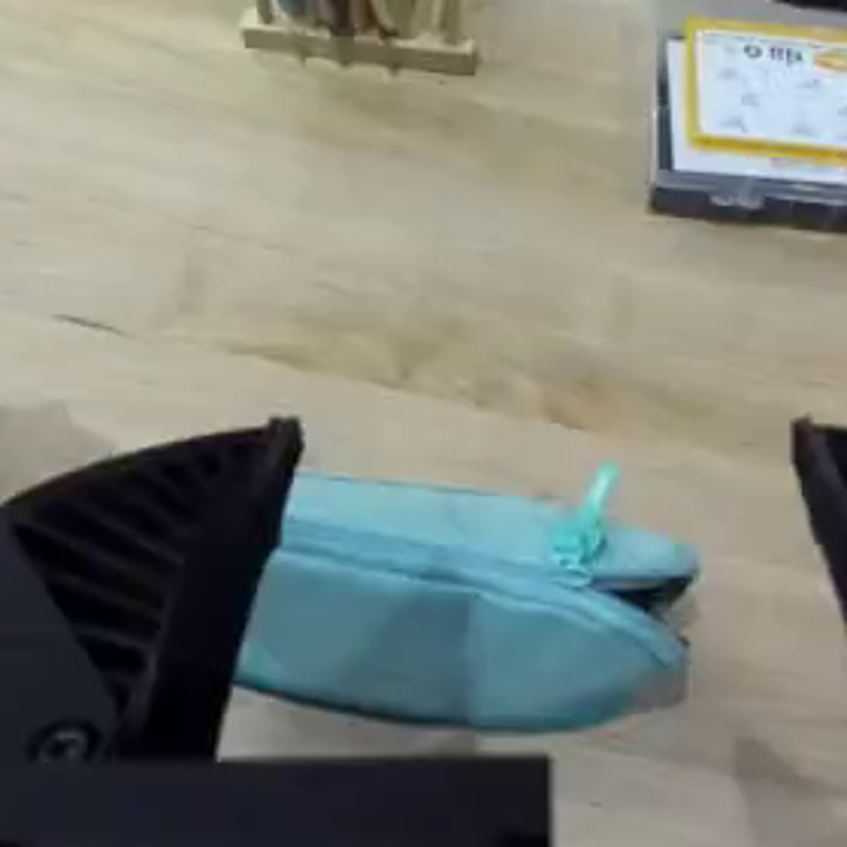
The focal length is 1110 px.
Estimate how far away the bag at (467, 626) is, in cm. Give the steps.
True span ≈ 8.8 cm
Edges: (467, 491), (467, 727)
Span in the image = 727 − 491 = 236 px
Distance from the camera = focal length × true span / span in the image = 1110 × 8.8 / 236 = 41.4 cm
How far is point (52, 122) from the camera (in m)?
0.572
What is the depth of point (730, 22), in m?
0.610
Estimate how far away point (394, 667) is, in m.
0.400
